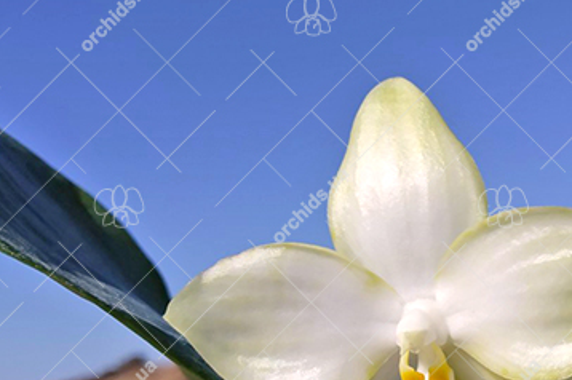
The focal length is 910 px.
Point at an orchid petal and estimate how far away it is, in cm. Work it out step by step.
Location: (289, 323)
Endpoints: (168, 308), (393, 336)
Apparent size = sqrt((393 - 168)^2 + (336 - 308)^2) = 227 px
True size ≈ 2.9 cm
Distance = focal length * true size / apparent size = 910 * 2.9 / 227 = 11.6 cm
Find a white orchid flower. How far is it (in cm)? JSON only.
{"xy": [425, 323], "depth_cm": 11.7}
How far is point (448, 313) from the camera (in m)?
0.119
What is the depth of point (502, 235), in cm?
11.2
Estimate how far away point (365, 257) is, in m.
0.120
